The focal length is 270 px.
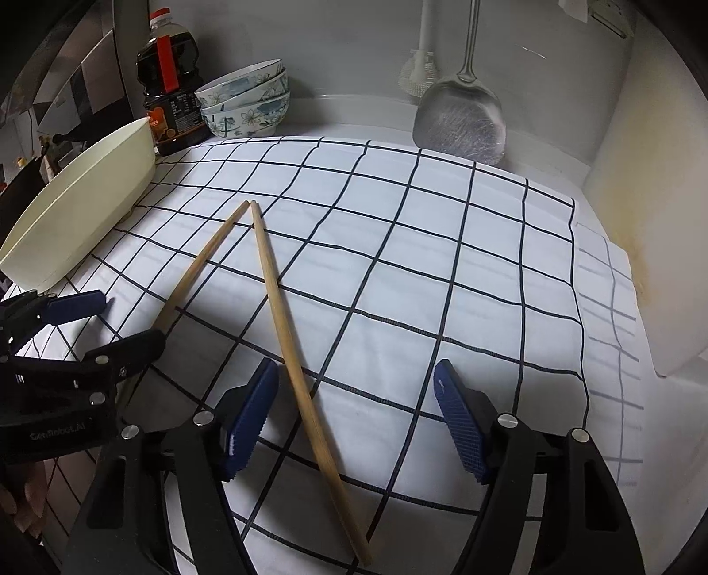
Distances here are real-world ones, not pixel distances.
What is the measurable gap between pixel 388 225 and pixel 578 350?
14.8 cm

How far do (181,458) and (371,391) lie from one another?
3.31 inches

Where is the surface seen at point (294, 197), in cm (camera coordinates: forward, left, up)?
(20.1, 4.8, 8.2)

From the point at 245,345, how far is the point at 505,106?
36.6 cm

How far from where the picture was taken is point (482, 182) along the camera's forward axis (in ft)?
0.614

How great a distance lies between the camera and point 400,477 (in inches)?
3.73

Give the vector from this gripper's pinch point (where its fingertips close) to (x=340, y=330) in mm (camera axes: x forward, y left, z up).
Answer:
(6, 9, 22)

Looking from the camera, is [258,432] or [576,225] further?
[576,225]

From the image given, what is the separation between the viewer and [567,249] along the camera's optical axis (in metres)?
0.162

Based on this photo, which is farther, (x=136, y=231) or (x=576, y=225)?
(x=136, y=231)

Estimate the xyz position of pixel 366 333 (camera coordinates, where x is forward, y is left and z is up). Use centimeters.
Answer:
(13.4, -0.5, -1.5)

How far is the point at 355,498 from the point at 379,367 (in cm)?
6.1

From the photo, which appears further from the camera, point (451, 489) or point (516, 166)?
point (516, 166)

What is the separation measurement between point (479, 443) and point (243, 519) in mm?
100

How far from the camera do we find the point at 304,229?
17.9cm

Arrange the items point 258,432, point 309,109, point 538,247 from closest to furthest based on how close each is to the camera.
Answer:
1. point 258,432
2. point 538,247
3. point 309,109

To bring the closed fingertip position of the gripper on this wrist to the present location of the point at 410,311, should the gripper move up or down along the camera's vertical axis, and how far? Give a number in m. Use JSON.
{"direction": "up", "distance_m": 0.032}

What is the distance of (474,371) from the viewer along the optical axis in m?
0.120

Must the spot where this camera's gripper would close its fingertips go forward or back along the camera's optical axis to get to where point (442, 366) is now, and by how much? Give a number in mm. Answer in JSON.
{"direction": "back", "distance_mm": 19}

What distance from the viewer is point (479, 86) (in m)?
0.183

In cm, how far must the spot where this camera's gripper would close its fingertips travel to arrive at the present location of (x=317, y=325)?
3.3

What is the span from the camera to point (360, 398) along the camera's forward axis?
116 millimetres

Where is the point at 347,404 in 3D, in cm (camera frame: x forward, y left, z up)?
(11.4, 0.4, -4.5)

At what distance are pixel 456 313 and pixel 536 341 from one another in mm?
50

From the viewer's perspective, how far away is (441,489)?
0.297ft

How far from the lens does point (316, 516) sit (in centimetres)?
8.5

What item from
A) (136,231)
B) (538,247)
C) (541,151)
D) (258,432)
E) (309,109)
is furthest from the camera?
(309,109)
